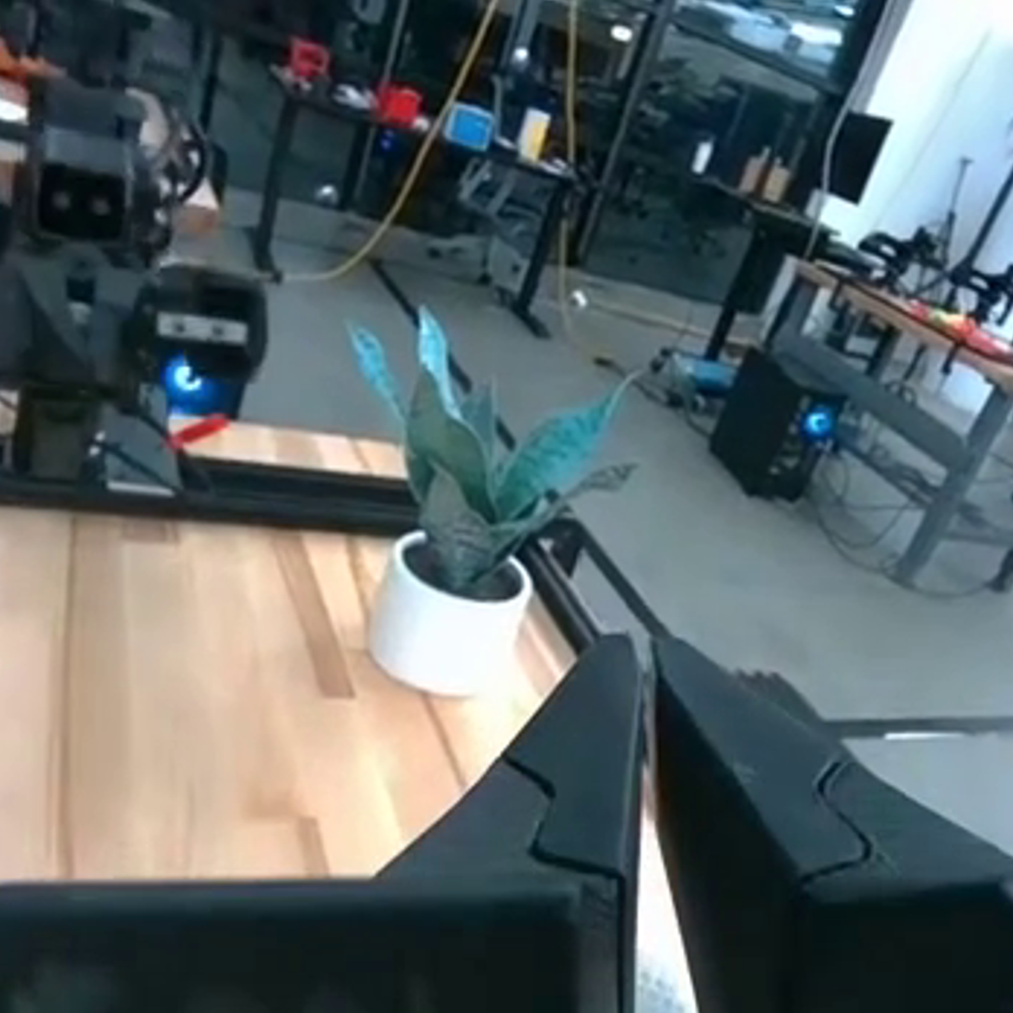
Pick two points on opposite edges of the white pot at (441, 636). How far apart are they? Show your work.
Physical size ≈ 9.5 cm
Edge pixels: (379, 597), (515, 640)
Apparent size = sqrt((515 - 379)^2 + (640 - 597)^2) = 143 px
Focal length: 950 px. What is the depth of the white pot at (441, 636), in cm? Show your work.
Distance from the camera = focal length * physical size / apparent size = 950 * 9.5 / 143 = 63.1 cm
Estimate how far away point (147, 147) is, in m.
0.495
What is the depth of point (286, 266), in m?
4.537
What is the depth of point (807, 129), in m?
4.557
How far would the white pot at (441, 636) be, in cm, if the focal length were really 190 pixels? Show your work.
Distance from the camera = focal length * physical size / apparent size = 190 * 9.5 / 143 = 12.6 cm
